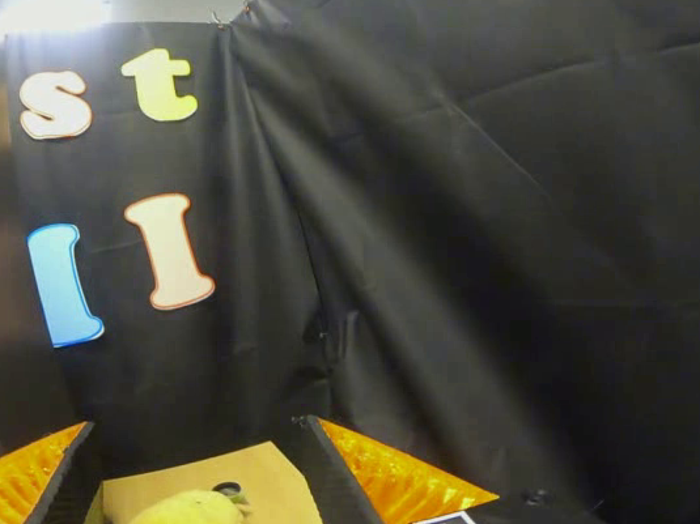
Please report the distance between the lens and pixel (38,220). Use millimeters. 687
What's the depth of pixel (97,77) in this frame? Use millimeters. 842
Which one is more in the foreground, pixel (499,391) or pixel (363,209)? pixel (499,391)
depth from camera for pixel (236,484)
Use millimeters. 684
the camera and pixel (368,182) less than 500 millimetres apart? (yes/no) no
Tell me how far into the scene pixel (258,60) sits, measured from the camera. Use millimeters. 1077
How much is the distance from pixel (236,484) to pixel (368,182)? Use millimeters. 736
